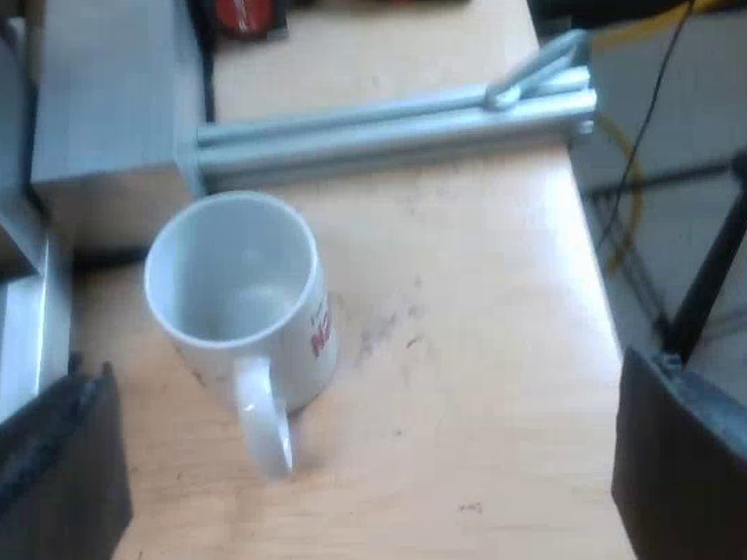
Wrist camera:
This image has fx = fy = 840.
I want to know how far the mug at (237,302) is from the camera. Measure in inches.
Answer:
18.0
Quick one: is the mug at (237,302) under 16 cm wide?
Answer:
Yes
